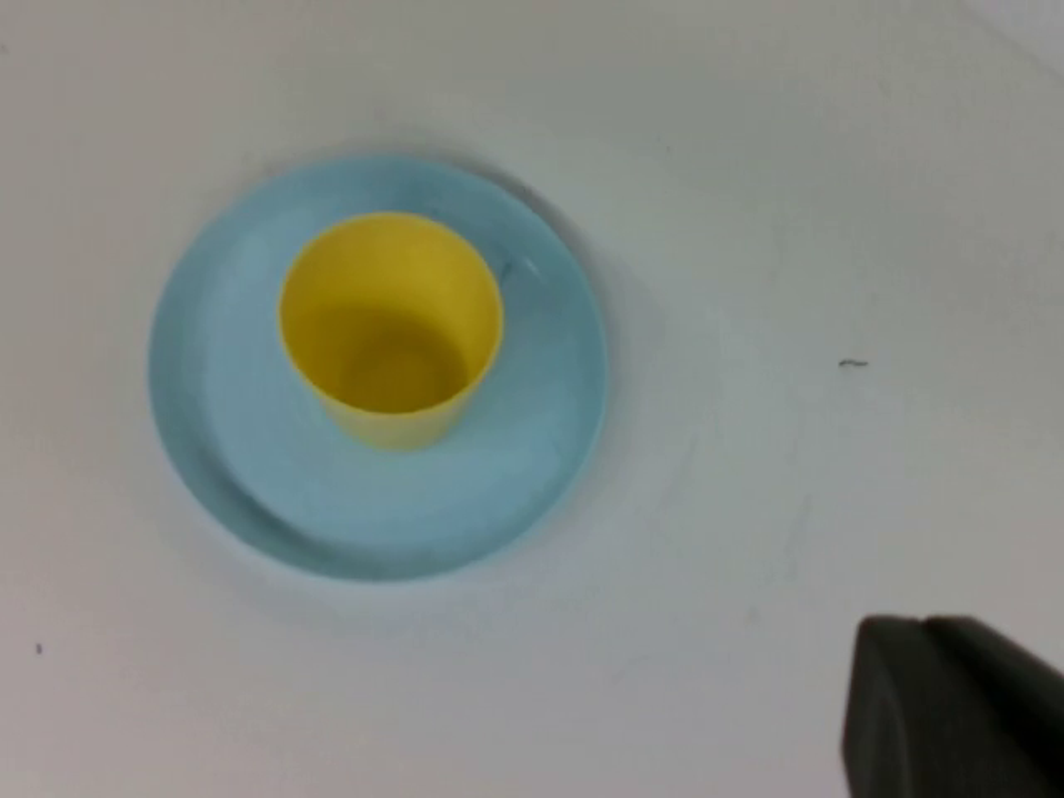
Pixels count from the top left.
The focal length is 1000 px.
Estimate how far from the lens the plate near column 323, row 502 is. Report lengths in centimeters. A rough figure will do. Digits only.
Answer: 42
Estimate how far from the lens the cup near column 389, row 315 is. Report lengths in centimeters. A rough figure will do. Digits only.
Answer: 44
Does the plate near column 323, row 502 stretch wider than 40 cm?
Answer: No.
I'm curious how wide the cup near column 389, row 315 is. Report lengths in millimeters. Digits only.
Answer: 93
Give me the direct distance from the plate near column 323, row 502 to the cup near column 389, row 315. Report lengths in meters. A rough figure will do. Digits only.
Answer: 0.09
